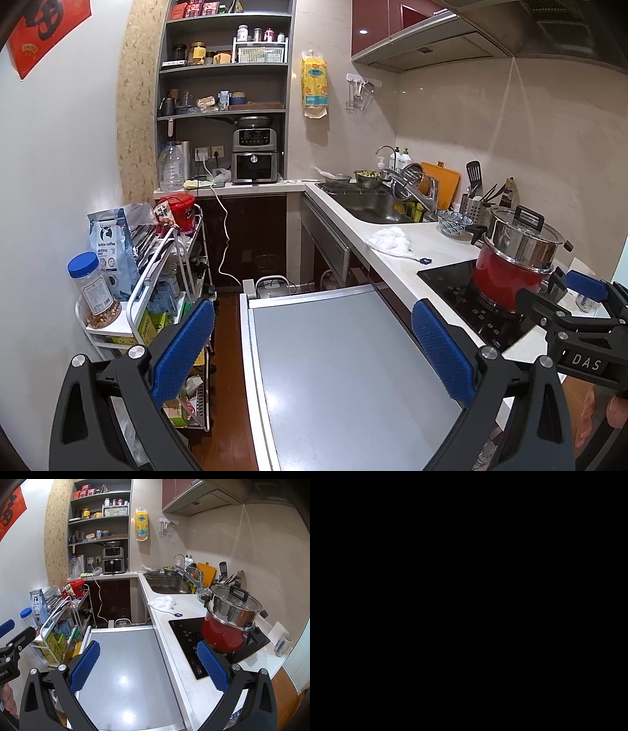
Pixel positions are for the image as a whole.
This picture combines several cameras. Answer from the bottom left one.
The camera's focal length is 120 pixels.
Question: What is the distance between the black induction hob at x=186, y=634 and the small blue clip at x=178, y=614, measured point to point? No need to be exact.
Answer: About 14 cm

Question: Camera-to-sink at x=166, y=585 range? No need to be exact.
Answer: About 136 cm

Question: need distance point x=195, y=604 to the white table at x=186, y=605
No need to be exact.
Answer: About 7 cm

